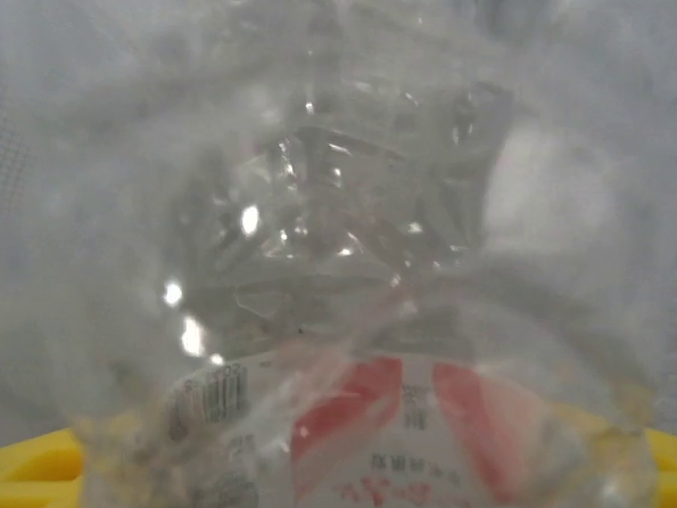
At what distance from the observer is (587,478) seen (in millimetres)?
59

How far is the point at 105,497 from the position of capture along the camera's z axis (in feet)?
0.20

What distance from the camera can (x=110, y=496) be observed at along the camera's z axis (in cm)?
6.2

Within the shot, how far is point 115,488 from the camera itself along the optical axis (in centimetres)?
6.4

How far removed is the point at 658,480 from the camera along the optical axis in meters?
0.06
